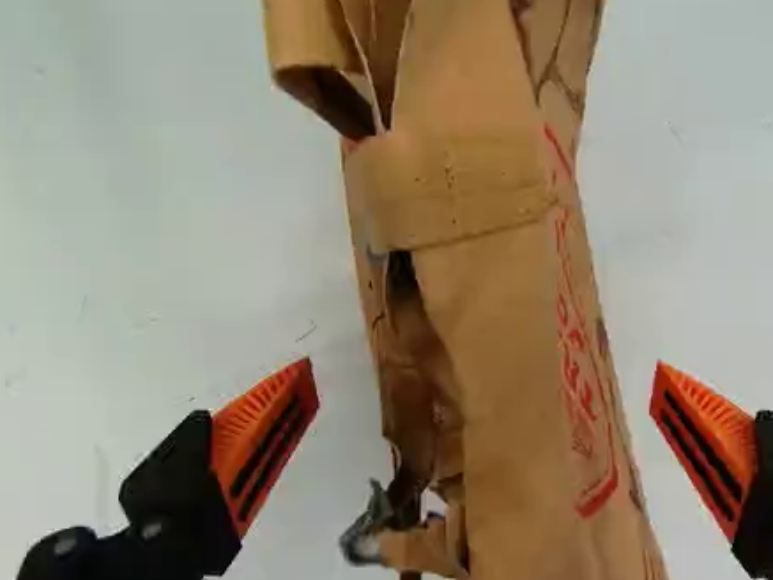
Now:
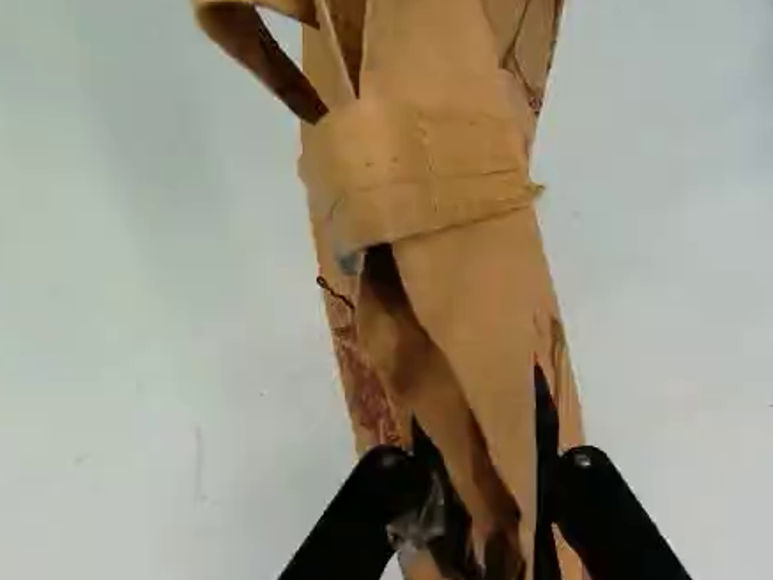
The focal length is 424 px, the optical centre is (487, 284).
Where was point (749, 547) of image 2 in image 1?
out of view
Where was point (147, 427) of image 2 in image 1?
[14, 448]
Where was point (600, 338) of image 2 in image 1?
[703, 319]
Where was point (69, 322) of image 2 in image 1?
out of view
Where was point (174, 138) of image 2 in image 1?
out of view
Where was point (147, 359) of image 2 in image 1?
[7, 345]
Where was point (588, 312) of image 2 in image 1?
[686, 279]
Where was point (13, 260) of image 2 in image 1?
out of view
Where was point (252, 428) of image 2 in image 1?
hidden
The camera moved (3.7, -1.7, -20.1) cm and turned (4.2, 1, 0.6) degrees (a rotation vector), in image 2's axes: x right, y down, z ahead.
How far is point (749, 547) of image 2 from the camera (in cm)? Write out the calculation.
Match in image 1: out of view, so can't triangulate
Depth by eye ≈ 62.5 cm
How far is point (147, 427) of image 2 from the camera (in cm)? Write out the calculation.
Match in image 1: (14, 448)
Lens distortion: too large to triangulate
Depth by eye ≈ 49.6 cm
